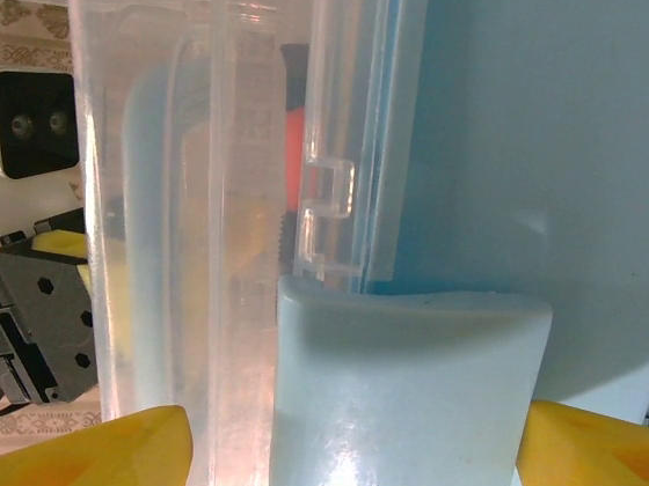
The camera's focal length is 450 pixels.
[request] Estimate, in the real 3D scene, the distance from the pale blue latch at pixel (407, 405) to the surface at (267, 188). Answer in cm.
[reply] About 5.3 centimeters.
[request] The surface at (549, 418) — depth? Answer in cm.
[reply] About 7.8 centimeters.
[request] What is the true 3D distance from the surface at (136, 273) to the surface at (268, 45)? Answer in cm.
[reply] About 5.8 centimeters.
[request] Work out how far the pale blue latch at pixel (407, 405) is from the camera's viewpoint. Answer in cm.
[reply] About 8.1 centimeters.
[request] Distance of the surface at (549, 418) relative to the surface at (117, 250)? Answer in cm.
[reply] About 9.6 centimeters.
